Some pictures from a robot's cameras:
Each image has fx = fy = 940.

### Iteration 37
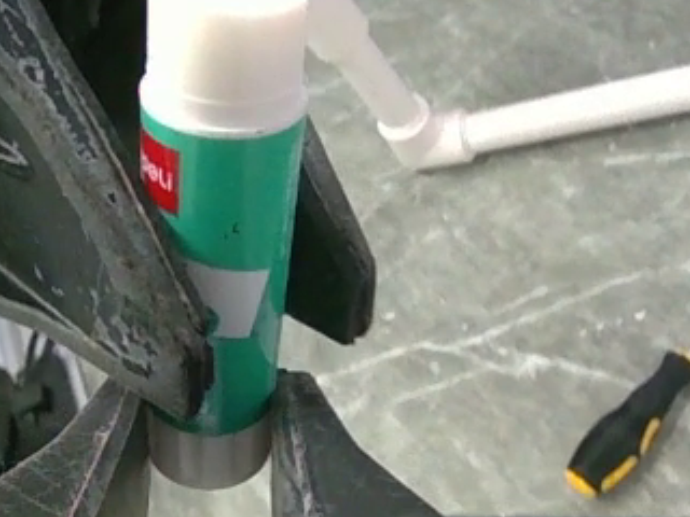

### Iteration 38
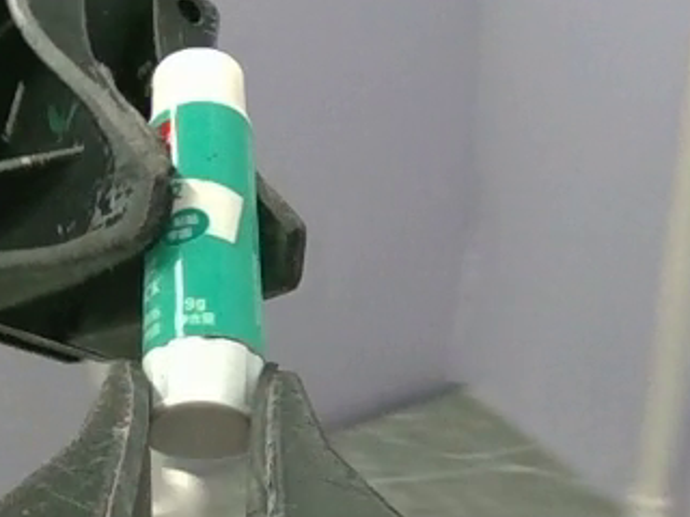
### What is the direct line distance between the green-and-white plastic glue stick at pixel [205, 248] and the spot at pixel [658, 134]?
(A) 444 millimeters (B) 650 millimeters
B

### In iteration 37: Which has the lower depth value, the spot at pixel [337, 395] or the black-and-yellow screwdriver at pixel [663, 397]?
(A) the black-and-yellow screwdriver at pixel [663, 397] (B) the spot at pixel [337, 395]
A

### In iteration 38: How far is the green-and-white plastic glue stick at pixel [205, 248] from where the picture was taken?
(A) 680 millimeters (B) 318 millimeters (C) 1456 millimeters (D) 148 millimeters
D

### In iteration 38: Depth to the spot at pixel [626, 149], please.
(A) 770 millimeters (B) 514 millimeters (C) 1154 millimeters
A

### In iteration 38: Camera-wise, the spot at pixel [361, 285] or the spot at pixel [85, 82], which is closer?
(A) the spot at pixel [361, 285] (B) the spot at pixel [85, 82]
B

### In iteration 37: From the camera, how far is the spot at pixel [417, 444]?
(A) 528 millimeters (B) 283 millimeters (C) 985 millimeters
A

